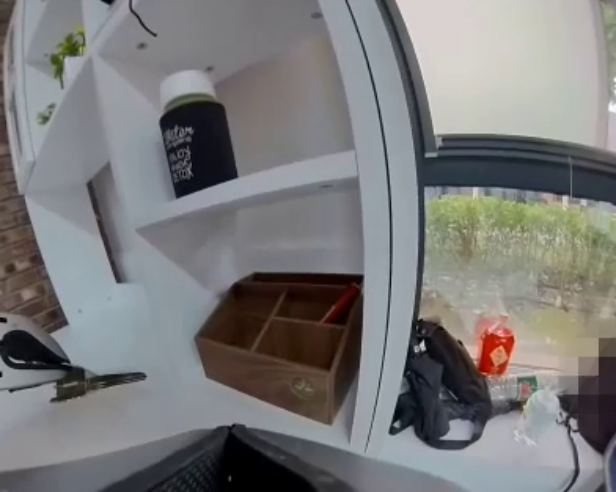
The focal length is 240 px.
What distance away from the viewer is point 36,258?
0.526m

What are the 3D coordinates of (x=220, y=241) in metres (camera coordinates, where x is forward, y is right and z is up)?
(0.374, -0.140, 0.012)

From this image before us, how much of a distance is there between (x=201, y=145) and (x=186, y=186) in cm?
4.8

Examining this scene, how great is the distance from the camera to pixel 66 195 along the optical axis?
58.0 cm

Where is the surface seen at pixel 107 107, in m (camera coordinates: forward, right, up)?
(0.216, -0.222, 0.188)

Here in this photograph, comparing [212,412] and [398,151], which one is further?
[212,412]

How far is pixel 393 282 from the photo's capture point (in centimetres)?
15.2

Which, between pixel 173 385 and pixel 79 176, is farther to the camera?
pixel 79 176

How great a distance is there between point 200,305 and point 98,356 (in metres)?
0.317

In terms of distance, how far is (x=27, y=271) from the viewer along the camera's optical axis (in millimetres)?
484

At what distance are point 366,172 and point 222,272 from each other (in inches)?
11.75

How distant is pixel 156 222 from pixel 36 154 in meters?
0.506

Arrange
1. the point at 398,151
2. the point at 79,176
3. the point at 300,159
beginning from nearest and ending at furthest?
the point at 398,151
the point at 300,159
the point at 79,176

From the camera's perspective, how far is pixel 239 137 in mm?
481

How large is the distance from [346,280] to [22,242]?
1072mm

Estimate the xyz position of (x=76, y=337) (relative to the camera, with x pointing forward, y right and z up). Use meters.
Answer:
(0.430, -0.653, -0.230)

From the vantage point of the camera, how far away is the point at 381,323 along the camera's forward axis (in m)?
0.156

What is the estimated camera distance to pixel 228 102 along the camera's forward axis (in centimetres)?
45.8

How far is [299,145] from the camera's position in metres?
0.470

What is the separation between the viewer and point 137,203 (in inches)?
9.67

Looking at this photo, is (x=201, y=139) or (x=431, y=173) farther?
(x=431, y=173)

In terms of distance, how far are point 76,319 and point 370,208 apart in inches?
38.11

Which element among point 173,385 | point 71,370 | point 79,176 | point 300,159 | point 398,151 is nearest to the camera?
point 398,151
